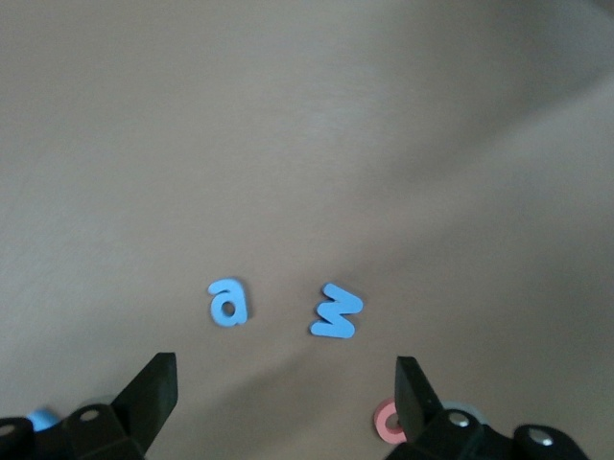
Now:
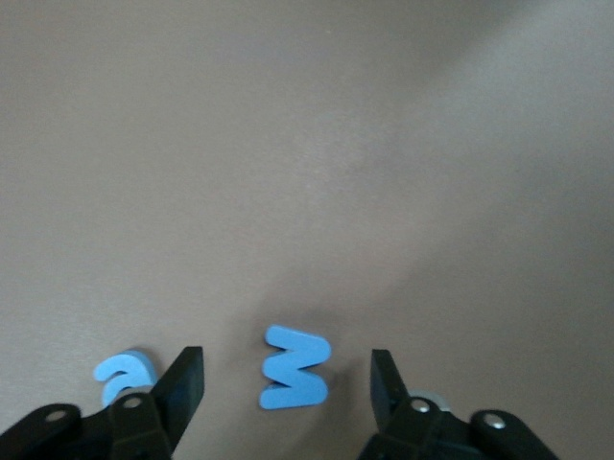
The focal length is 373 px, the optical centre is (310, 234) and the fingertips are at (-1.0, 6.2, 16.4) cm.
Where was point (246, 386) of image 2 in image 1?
[302, 317]
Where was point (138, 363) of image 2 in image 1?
[238, 287]
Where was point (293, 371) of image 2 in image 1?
[336, 315]
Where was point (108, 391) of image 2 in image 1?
[216, 301]
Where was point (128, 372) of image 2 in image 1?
[230, 291]
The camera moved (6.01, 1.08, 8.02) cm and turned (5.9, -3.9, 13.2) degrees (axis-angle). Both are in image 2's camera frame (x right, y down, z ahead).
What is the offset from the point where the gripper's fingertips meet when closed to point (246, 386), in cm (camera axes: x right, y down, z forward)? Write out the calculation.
Same point in image 1: (302, 317)
Lens distortion: small
Corrected for the turn = (302, 317) rotated by (-5.9, 3.9, -13.2) degrees = (352, 355)
Parallax in x = 352 - 246 = 106 px
Pixels from centre = 352 - 310 = 42 px
Depth = (focal length · move right - pixels from centre · move ahead) / parallax = (373 · 6.01 - 42 · 8.02) / 106 = (2241.73 - 336.84) / 106 = 1904.89 / 106 = 18.0 cm
Right of the camera = (x - centre x) · depth / focal length = (246 - 310) · 18.0 / 373 = -3.1 cm
Down from the camera = (y - centre y) · depth / focal length = (386 - 234) · 18.0 / 373 = 7.3 cm
From the fingertips = (right, down, depth) - fingertips = (-3.1, 7.3, 18.0) - (-1.0, 6.2, 16.4) = (-2.1, 1.1, 1.6) cm
Is that point where the fingertips would close? maybe
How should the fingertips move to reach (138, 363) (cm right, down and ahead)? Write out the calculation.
Same point in image 1: (238, 287)
Lens distortion: small
Corrected for the turn = (238, 287) rotated by (-5.9, 3.9, -13.2) degrees = (281, 338)
Parallax in x = 281 - 138 = 143 px
Pixels from centre = 281 - 310 = -29 px
Depth = (focal length · move right - pixels from centre · move ahead) / parallax = (373 · 6.01 - (-29) · 8.02) / 143 = (2241.73 - (-232.58)) / 143 = 2474.31 / 143 = 17.3 cm
Right of the camera = (x - centre x) · depth / focal length = (138 - 310) · 17.3 / 373 = -8.0 cm
Down from the camera = (y - centre y) · depth / focal length = (363 - 234) · 17.3 / 373 = 6.0 cm
From the fingertips = (right, down, depth) - fingertips = (-8.0, 6.0, 17.3) - (-1.0, 6.2, 16.4) = (-7.0, -0.2, 0.9) cm
Is that point where the fingertips would close? no
